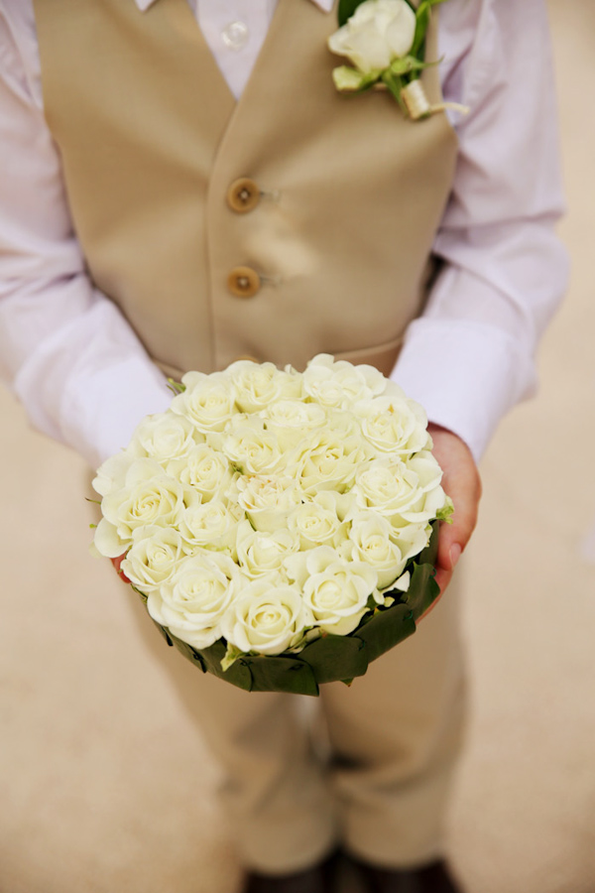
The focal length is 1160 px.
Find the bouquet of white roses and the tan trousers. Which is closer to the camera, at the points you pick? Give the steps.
Bouquet of white roses: pixel (278, 521), depth ≈ 60.8 cm
Tan trousers: pixel (352, 761), depth ≈ 100.5 cm
Compare the depths: 60.8 < 100.5
Closer to the camera: bouquet of white roses
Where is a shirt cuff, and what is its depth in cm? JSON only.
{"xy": [463, 376], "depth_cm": 76.9}
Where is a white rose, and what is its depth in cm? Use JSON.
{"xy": [140, 506], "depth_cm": 61.5}
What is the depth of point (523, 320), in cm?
81.0
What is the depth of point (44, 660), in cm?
126.4
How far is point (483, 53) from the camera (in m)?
0.709
